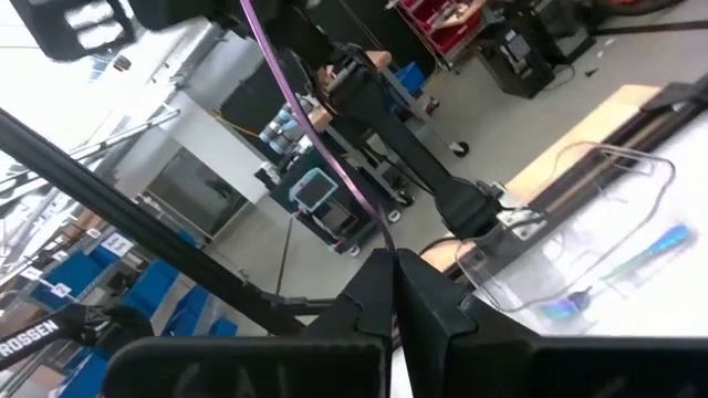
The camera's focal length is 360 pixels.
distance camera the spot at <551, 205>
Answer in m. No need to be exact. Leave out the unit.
0.6
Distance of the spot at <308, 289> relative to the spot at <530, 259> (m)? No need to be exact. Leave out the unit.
2.7
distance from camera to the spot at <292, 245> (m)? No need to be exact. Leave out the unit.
4.2
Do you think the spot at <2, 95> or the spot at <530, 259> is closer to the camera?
spot at <530, 259>
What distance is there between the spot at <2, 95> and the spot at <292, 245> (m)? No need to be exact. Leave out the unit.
2.9
